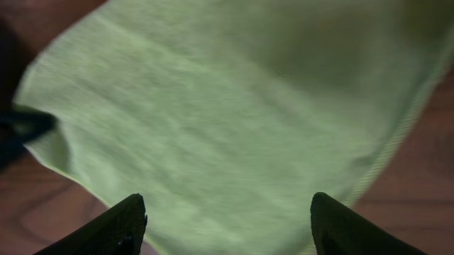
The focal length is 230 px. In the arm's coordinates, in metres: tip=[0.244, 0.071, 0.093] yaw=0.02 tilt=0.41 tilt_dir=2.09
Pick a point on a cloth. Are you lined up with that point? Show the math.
Cloth: at (235, 105)
Going straight down, the gripper lands at: (250, 159)
Error right in the picture ≈ -0.013 m
Error up in the picture ≈ 0.045 m
Picture right, in the arm's axes = (cos(yaw), sin(yaw)) = (cos(0.02), sin(0.02)) = (1.000, 0.020)
Picture up, in the arm's axes = (-sin(yaw), cos(yaw)) = (-0.020, 1.000)
Move = error right × picture right + error up × picture up = -0.013 × (1.000, 0.020) + 0.045 × (-0.020, 1.000) = (-0.014, 0.045) m
New position = tip + move = (0.244, 0.071) + (-0.014, 0.045) = (0.230, 0.116) m
Length of the move = √((-0.014)² + 0.045²) = 0.047 m
Lined up (within 0.02 m)? 0.047 ≥ 0.02, so no
